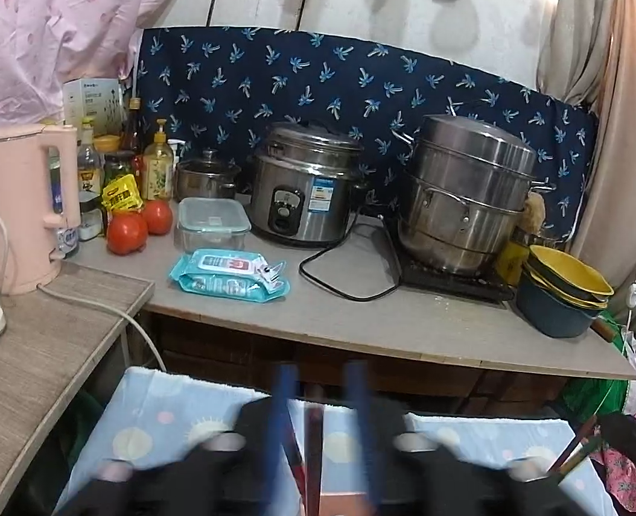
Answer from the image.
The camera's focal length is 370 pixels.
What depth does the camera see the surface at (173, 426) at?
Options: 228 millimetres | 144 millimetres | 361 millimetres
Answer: 361 millimetres
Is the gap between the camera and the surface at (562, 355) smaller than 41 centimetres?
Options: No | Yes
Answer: No
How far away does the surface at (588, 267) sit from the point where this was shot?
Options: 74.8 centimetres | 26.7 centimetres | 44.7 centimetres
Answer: 74.8 centimetres
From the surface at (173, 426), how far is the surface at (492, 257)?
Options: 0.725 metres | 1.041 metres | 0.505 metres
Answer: 0.725 metres
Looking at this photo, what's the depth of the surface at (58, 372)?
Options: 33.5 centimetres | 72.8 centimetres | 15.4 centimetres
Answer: 33.5 centimetres
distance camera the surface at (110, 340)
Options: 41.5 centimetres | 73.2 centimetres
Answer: 41.5 centimetres
